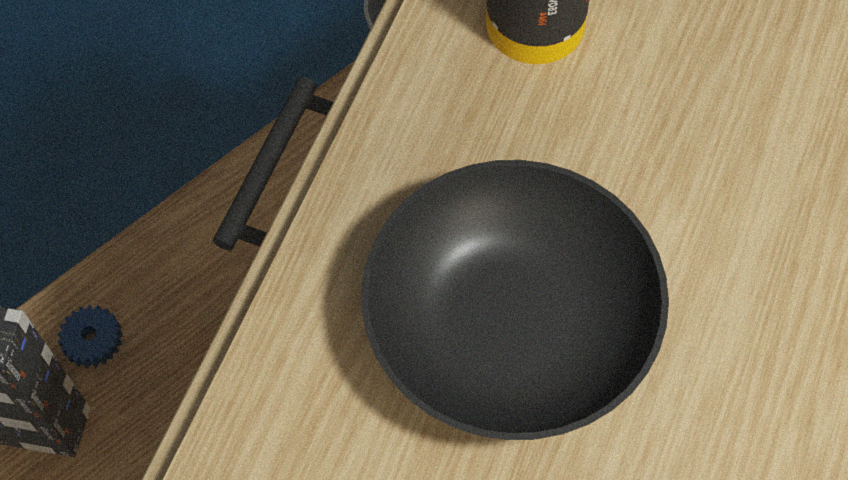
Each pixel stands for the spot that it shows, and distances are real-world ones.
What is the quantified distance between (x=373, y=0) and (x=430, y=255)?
1.454ft

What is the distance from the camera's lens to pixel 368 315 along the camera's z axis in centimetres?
57.0

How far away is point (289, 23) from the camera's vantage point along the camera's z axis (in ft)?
6.40

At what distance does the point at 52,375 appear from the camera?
0.89m

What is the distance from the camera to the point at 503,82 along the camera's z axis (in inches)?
25.93

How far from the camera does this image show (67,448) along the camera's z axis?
94.0 cm

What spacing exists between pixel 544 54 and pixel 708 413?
0.19 metres

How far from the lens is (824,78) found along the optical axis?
0.66 m

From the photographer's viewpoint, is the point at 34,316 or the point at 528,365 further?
the point at 34,316

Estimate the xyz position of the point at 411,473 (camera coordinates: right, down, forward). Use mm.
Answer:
(-5, 97, 573)

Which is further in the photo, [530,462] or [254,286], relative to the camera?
[254,286]

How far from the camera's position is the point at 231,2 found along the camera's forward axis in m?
1.97

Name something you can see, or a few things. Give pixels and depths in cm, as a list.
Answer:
- bowl [514,299]: 60.3 cm

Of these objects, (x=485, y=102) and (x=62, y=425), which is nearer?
(x=485, y=102)

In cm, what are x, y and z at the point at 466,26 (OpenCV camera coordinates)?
(2.1, -10.5, 67.4)

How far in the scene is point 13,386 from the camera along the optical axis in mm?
834

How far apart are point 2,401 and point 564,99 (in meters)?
0.43

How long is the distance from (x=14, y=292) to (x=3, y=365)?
3.306 ft
